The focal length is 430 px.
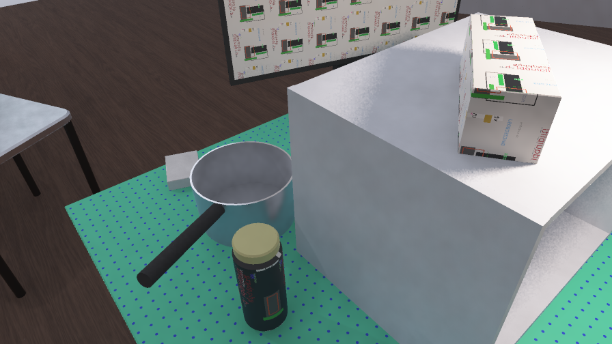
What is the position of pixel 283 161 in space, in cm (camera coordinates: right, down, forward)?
(-3.9, -1.9, 75.0)

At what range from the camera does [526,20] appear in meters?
0.478

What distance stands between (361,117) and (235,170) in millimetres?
393

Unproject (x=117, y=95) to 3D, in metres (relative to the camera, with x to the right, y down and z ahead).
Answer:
(-1.081, -0.441, 2.464)

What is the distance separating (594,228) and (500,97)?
1.568ft

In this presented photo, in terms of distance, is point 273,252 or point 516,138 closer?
point 516,138

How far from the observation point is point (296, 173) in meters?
0.579

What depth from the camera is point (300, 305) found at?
1.976ft

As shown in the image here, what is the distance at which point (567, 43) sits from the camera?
1.951 ft

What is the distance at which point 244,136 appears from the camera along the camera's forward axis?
95.4 centimetres

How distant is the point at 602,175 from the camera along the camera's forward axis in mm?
651

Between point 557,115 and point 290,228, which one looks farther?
point 290,228

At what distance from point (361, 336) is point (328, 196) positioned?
0.630ft

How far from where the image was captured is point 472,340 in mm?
436

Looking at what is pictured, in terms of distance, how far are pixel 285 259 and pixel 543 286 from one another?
372 mm

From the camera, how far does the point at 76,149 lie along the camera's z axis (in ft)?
4.719

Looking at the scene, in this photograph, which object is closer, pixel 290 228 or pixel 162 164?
pixel 290 228
